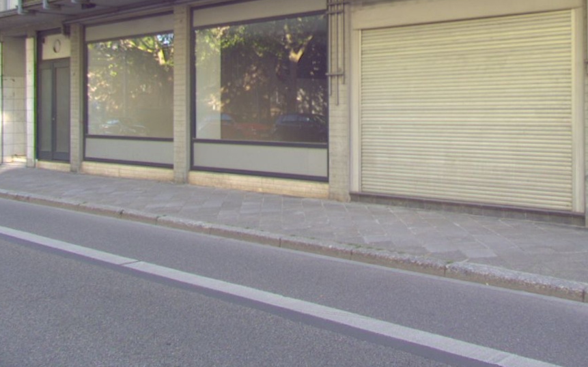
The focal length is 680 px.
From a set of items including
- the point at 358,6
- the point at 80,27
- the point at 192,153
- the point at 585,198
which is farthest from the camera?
the point at 80,27

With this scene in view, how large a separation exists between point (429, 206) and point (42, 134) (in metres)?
11.5

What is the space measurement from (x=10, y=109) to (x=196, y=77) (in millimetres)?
8172

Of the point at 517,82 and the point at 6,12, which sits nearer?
the point at 517,82

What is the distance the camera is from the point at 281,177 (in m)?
11.6

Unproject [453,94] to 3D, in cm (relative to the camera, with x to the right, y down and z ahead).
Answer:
(219, -119, 919)

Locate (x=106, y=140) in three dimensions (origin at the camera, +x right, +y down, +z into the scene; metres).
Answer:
(-4.14, -0.96, 15.25)

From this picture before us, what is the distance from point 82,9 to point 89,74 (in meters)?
2.37

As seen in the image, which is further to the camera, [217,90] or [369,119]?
[217,90]

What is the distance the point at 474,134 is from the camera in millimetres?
9014

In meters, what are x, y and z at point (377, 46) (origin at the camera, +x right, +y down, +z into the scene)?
(1.25, -1.99, 9.95)

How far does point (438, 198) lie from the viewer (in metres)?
9.53

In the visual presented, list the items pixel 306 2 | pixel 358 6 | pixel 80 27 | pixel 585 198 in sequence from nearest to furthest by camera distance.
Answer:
pixel 585 198 → pixel 358 6 → pixel 306 2 → pixel 80 27

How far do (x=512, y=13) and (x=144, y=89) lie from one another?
10.8 m

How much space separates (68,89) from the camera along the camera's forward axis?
16246 millimetres

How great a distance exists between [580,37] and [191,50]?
7443mm

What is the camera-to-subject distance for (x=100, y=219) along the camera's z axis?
1073 cm

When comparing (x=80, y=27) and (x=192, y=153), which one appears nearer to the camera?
(x=192, y=153)

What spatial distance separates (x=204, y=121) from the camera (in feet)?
43.9

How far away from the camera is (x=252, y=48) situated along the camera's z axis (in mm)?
19547

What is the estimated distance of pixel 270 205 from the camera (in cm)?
1060

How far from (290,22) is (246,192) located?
3.02 meters

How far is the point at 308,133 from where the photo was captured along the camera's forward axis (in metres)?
21.6
